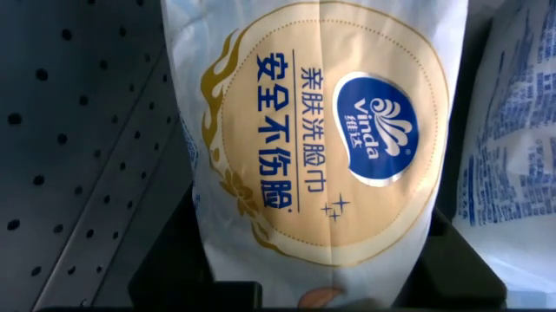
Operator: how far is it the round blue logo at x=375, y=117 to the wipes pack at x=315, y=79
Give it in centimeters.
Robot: 1.7 cm
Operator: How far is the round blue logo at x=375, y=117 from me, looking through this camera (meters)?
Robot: I'd estimate 0.070 m.
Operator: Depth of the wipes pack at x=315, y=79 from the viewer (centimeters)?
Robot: It's roughly 6.9 cm from the lens.
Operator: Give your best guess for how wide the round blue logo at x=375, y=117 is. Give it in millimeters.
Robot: I'd put it at 19 mm.
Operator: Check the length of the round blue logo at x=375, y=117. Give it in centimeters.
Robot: Around 2.8 cm, longest side.
